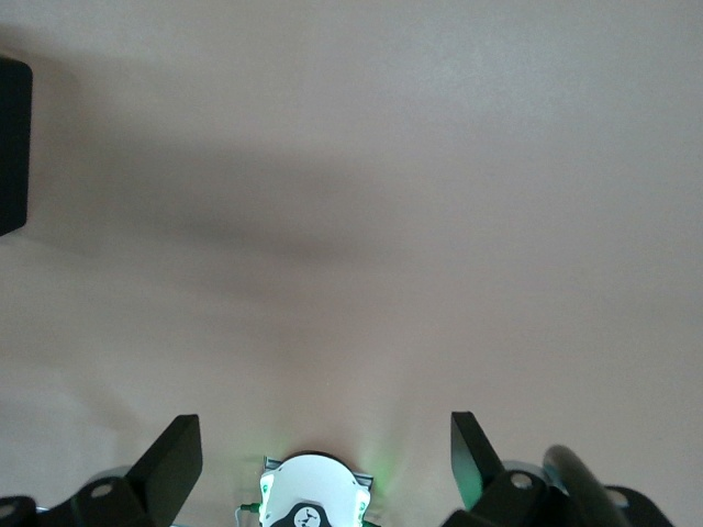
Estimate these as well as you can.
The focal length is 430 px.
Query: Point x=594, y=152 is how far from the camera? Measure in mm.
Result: Looks like 511 mm.
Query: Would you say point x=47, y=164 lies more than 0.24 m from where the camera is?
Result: yes
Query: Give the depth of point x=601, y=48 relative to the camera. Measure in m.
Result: It's about 0.474 m away.
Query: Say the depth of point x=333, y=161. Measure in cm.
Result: 54.2 cm or so.
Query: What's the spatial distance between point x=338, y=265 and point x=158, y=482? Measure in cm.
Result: Best guess: 47.7 cm.
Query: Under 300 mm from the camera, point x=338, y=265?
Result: no
